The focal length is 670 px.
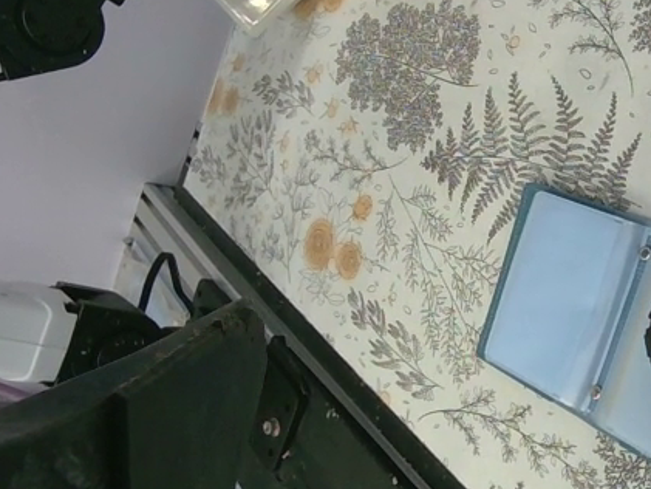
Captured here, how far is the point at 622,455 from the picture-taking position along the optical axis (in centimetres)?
29.7

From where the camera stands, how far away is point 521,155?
1.201 ft

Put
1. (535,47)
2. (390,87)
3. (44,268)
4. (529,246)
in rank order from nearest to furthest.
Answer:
1. (529,246)
2. (535,47)
3. (390,87)
4. (44,268)

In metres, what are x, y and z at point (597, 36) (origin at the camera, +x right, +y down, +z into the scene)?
(0.143, -0.111, 0.332)

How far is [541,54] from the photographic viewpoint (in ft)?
1.187

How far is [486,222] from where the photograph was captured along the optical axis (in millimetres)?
383

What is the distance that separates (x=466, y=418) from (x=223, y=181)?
366mm

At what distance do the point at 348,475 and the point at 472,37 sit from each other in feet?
0.984

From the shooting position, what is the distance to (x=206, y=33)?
767 mm

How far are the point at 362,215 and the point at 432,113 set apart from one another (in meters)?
0.091

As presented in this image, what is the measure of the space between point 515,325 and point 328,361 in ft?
0.608

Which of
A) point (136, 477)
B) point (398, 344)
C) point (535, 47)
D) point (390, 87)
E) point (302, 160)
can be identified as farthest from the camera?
point (302, 160)

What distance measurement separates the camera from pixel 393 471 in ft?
1.396

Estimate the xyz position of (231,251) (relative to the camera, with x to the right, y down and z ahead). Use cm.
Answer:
(-8.2, 0.6, 63.4)

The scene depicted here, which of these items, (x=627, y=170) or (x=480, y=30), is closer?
(x=627, y=170)

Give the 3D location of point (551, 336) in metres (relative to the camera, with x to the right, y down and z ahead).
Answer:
(0.113, 0.047, 0.325)

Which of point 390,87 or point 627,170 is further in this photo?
point 390,87

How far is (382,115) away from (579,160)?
0.175m

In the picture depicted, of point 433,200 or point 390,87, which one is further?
point 390,87

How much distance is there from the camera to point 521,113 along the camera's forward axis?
369 millimetres

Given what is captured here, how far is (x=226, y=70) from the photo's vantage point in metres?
0.685

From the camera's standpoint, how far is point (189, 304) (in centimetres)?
65.1

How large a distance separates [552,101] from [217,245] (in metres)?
0.387
